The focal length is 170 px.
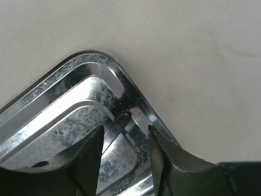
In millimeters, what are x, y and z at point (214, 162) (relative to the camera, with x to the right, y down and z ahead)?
(89, 68, 173)

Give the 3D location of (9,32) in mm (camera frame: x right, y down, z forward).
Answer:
(-104, -56, 147)

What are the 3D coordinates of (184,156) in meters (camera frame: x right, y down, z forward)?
(0.026, 0.028, 0.080)

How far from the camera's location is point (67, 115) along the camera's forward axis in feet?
0.53

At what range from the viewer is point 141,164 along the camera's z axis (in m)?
0.17

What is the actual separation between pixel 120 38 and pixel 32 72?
0.278ft

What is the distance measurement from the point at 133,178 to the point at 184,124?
0.254ft

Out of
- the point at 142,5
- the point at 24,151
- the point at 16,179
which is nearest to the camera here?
the point at 16,179

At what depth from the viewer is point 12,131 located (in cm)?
16.4

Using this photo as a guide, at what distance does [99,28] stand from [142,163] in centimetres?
13.5

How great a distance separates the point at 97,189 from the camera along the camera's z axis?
0.18 meters

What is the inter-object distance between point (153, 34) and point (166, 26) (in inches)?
0.52

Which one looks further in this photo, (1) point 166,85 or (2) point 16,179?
(1) point 166,85

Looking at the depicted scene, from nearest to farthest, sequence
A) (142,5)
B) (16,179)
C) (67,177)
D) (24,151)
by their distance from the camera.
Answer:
(16,179), (67,177), (142,5), (24,151)

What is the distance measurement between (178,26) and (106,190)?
0.18 metres

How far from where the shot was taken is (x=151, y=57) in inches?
5.94

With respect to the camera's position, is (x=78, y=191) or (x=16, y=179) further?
(x=78, y=191)

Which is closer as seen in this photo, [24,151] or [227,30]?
[227,30]

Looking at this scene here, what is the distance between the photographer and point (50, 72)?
5.99 inches

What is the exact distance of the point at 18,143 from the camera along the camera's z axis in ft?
0.55

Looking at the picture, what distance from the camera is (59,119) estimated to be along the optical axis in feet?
0.53

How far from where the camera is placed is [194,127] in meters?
0.17

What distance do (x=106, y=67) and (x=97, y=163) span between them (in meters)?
0.08
